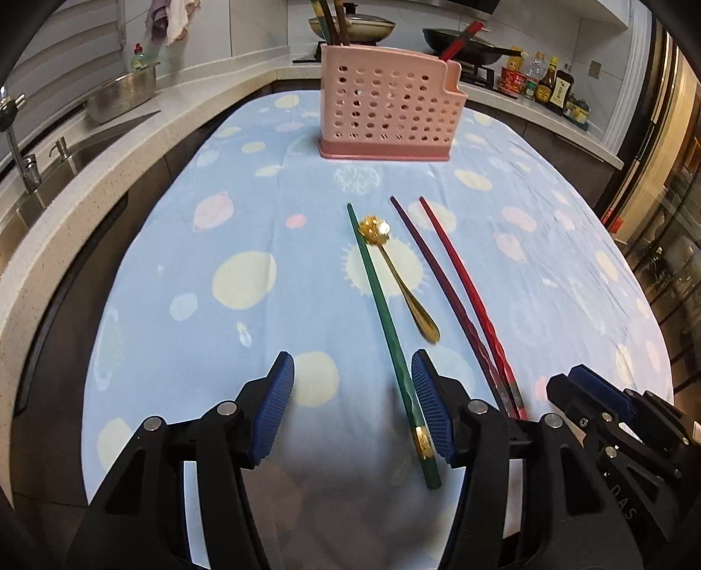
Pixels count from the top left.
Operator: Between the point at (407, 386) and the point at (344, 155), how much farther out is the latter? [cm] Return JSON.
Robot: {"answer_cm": 15.7}
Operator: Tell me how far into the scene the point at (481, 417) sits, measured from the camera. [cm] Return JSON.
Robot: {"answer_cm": 7.0}
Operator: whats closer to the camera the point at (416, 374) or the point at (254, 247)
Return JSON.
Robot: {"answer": "point at (416, 374)"}
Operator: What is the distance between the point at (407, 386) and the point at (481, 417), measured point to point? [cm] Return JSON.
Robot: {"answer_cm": 8.6}
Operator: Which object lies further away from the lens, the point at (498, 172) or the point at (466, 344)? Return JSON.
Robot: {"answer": "point at (498, 172)"}
